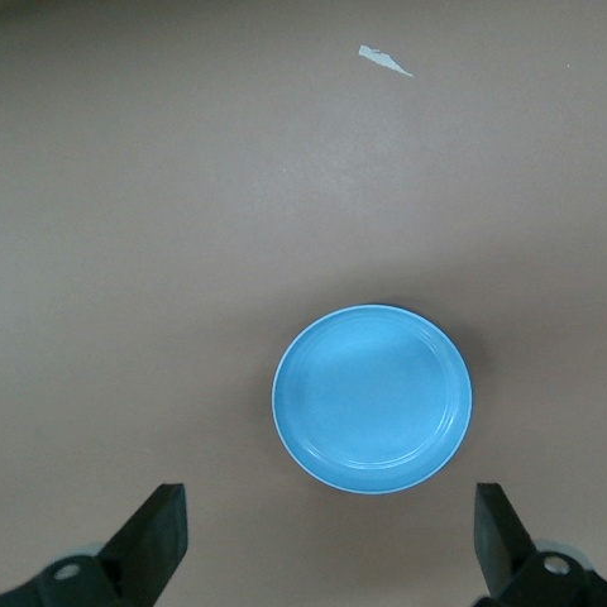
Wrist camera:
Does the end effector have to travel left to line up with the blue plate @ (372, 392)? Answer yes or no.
no
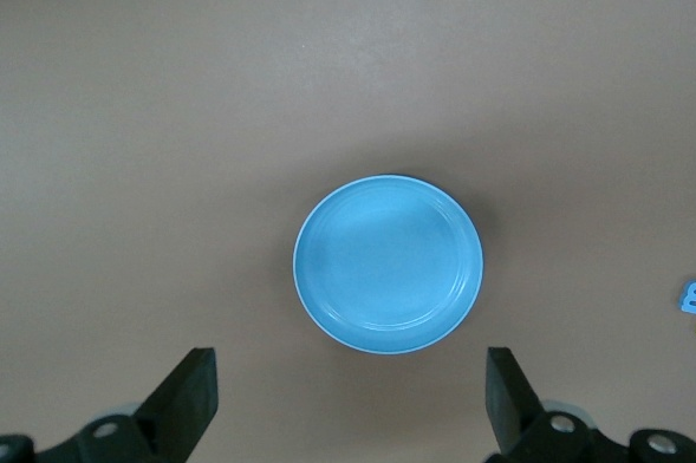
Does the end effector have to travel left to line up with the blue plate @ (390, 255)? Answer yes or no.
no
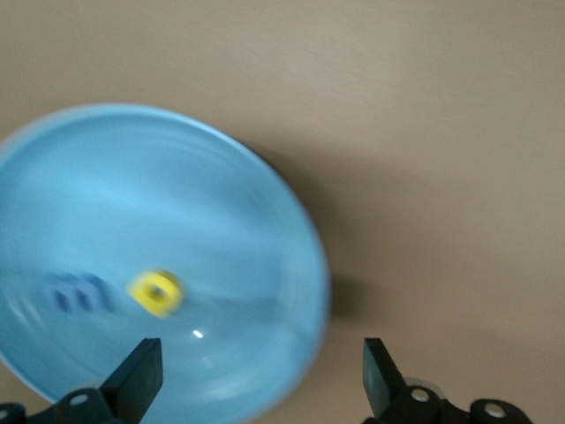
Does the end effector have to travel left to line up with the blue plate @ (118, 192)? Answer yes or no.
yes
